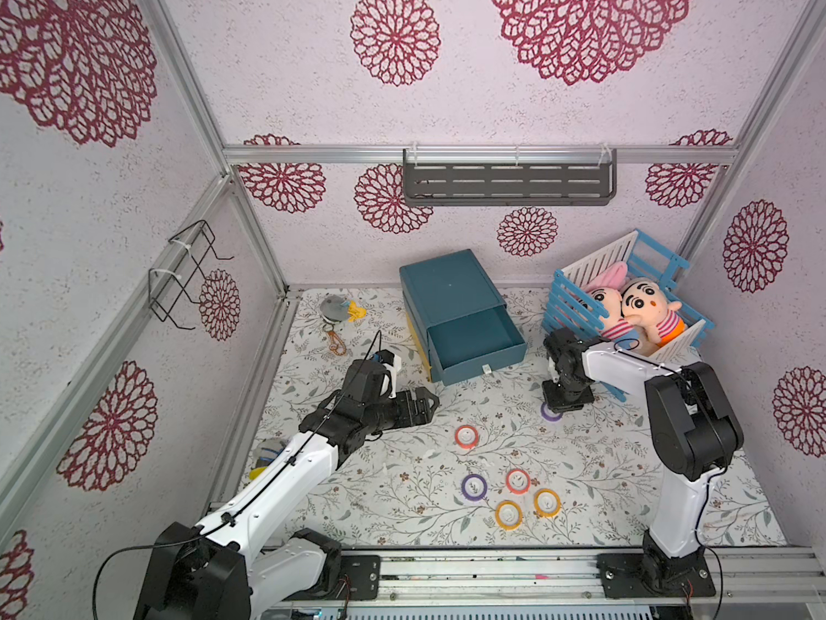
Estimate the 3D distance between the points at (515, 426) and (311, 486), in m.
0.525
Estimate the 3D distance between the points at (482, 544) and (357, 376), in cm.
43.2
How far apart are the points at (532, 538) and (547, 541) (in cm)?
3.0
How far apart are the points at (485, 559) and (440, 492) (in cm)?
15.1
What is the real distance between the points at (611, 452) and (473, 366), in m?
0.385
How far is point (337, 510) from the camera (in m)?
0.836
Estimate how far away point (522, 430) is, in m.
0.949
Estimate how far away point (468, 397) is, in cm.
100.6
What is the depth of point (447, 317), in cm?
87.1
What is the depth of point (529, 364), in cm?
106.8
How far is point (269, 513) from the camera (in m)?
0.466
